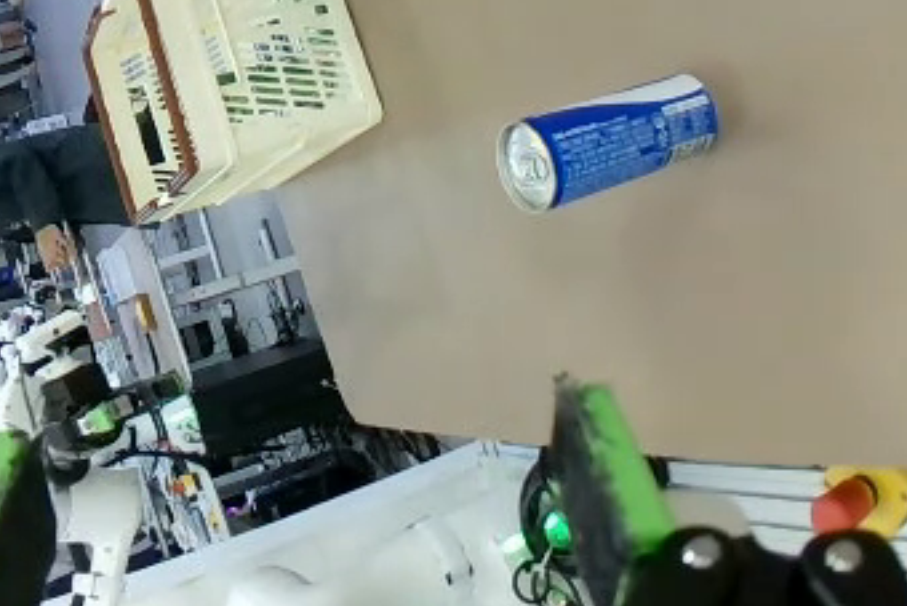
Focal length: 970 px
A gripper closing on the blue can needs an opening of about 5.1 cm.
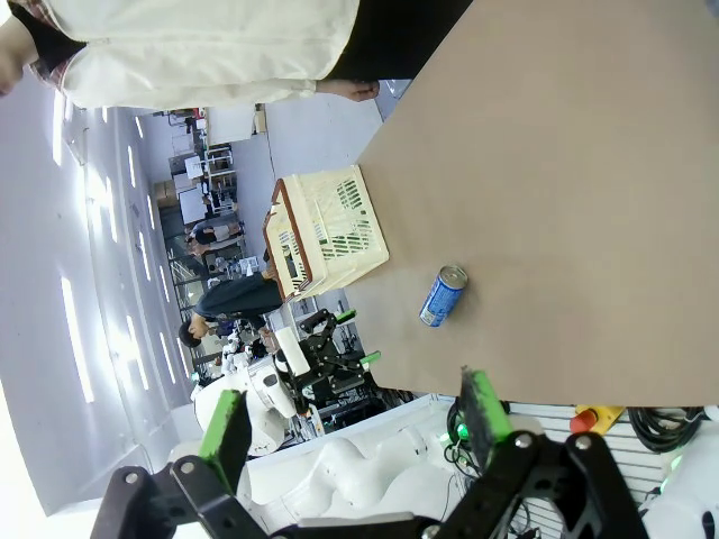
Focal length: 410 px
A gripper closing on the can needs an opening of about 5.3 cm.
